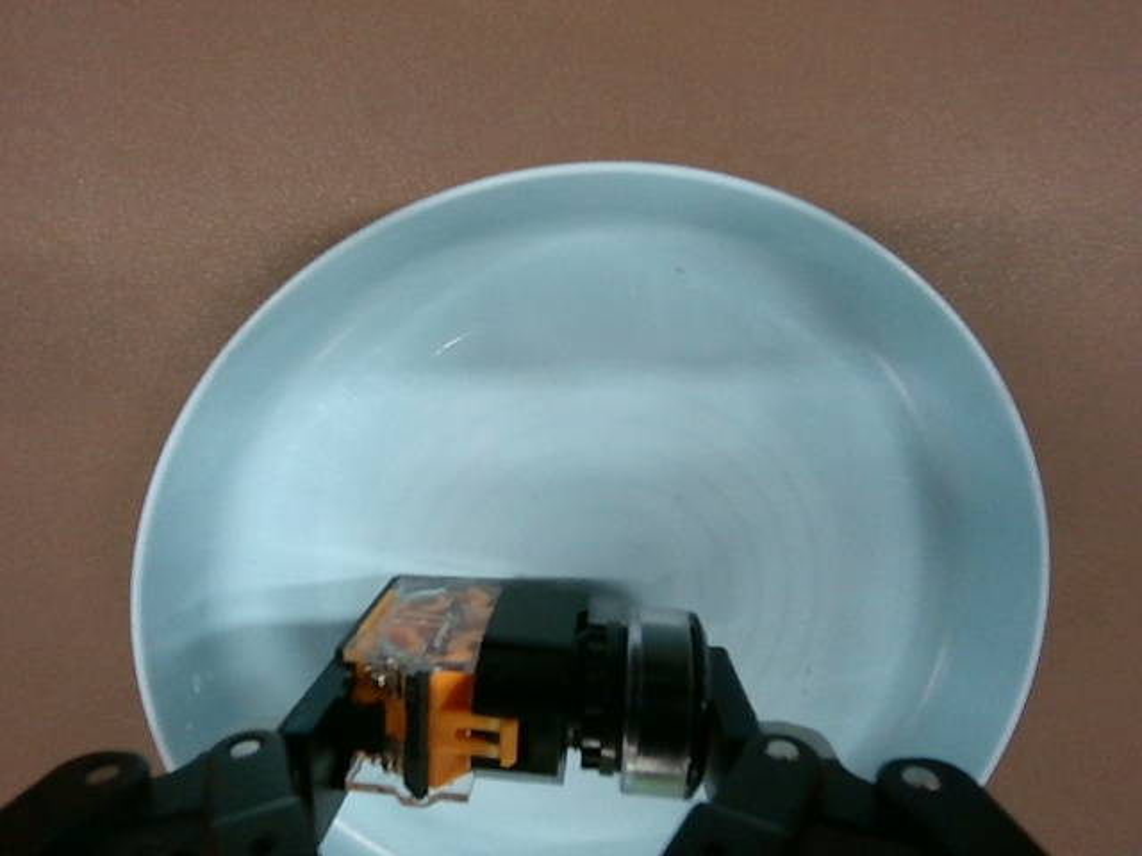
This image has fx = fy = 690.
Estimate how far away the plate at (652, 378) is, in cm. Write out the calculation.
True size ≈ 17.3 cm
Edges: (161, 460), (1036, 475)
Apparent size = √((1036 - 161)² + (475 - 460)²) = 875 px
Distance from the camera = focal length · true size / apparent size = 690 · 17.3 / 875 = 13.6 cm
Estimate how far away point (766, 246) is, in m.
0.14
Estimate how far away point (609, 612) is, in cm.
15.7
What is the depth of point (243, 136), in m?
0.13
